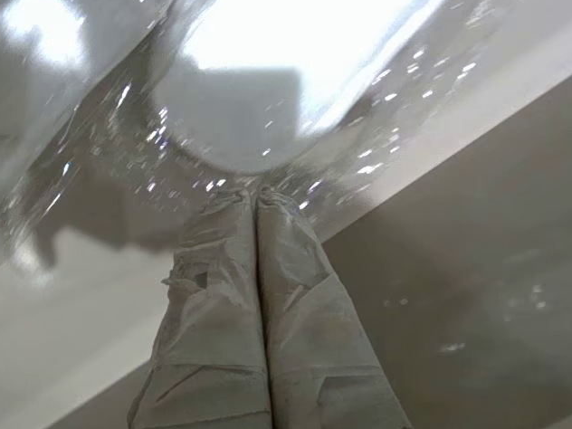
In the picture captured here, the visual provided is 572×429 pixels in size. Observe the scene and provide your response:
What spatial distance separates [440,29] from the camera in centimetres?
26.0

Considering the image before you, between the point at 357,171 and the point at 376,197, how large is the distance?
22 millimetres

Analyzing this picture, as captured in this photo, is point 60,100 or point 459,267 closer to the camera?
point 60,100

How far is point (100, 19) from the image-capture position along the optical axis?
19.5 cm

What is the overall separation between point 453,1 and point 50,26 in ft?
0.527

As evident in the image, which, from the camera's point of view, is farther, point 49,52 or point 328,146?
point 328,146

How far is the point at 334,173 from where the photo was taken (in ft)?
0.954

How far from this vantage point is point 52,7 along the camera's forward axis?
0.619 ft

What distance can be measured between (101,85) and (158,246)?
9.1 centimetres

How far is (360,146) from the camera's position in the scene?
11.22 inches

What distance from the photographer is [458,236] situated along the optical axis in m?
0.314

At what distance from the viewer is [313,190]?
292 mm

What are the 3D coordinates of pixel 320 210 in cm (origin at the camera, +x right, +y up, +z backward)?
(1.6, 0.2, -30.0)

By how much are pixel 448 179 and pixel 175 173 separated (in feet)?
0.450

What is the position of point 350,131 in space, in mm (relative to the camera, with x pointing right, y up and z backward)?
(28, 38, -278)

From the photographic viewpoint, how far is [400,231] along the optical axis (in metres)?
0.315

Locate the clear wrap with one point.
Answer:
(198,124)
